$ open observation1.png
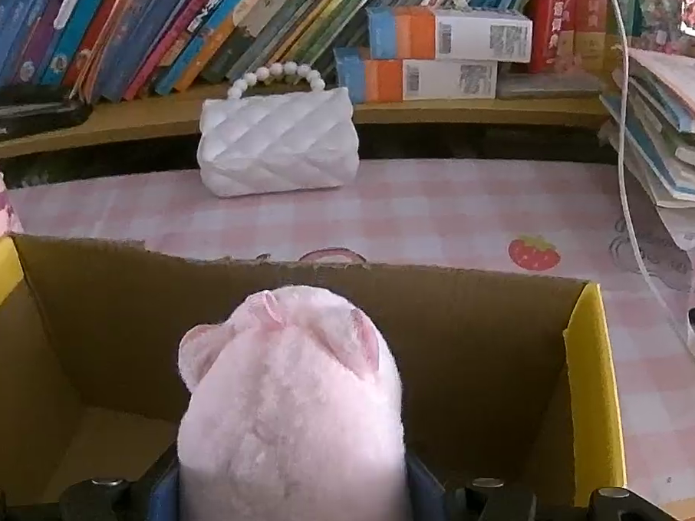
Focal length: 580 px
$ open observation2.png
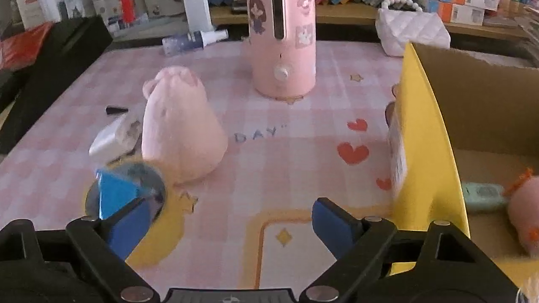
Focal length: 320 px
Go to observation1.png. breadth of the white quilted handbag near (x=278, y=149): 12 cm
